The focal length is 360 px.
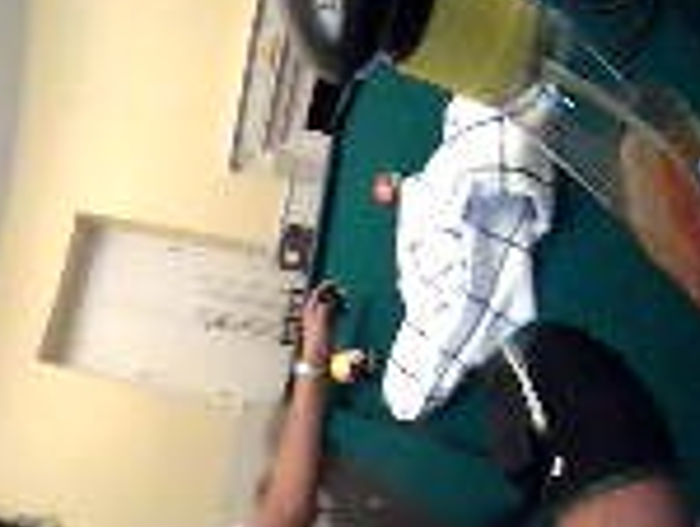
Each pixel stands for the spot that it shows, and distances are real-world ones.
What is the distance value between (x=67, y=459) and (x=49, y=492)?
29.8 cm

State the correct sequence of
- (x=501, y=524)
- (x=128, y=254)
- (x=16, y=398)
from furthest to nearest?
(x=128, y=254) → (x=16, y=398) → (x=501, y=524)

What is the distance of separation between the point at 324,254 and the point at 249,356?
6.599ft

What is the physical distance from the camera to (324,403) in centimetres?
60.8

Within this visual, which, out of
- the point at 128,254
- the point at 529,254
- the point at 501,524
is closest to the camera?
the point at 501,524

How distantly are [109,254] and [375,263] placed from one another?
311.3cm

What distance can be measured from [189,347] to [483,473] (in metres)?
3.050

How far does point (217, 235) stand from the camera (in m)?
3.016

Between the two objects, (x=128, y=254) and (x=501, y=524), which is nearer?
(x=501, y=524)

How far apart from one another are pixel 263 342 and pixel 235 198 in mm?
1285

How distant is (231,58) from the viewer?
271.5 centimetres

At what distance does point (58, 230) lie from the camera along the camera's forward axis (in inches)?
105.75

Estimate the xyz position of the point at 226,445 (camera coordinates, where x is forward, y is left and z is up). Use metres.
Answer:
(2.498, 0.939, -1.437)

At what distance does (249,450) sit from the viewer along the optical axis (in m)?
2.550

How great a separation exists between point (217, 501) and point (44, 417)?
5.155ft

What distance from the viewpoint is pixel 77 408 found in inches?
85.54

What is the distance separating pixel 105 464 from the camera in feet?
6.580

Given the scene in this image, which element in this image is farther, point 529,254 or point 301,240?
point 301,240

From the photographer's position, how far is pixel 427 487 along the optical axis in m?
0.272

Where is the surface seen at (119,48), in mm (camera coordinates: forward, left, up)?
(2539, 1886, 1998)

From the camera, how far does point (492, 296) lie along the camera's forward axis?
12.14 inches

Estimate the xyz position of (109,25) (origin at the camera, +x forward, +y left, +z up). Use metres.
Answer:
(2.461, 1.962, 2.241)

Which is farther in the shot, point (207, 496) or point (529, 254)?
point (207, 496)
